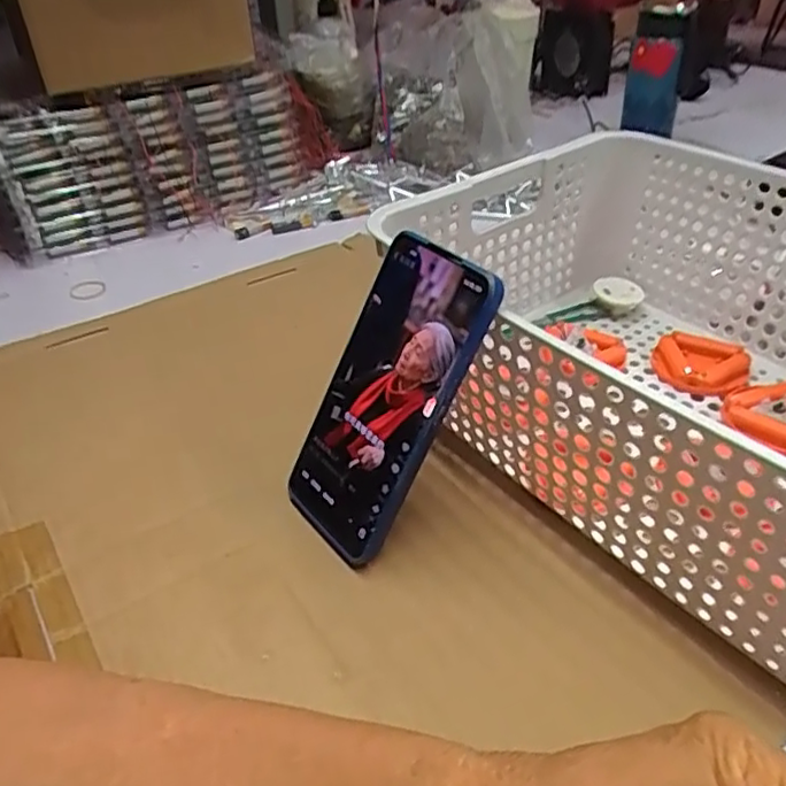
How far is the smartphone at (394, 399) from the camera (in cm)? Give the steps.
Edges: (462, 258), (323, 539)
True size across the line of sight ≈ 16.6 cm
Apparent size = √((462 − 323)² + (539 − 258)²) = 313 px
Focal length ≈ 690 px
Distance from the camera = focal length × true size / apparent size = 690 × 16.6 / 313 = 36.6 cm
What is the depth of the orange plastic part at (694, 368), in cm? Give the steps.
Edges: (651, 354), (748, 378)
True size across the line of sight ≈ 7.0 cm
Apparent size = √((748 − 651)² + (378 − 354)²) = 100 px
Distance from the camera = focal length × true size / apparent size = 690 × 7.0 / 100 = 48.3 cm
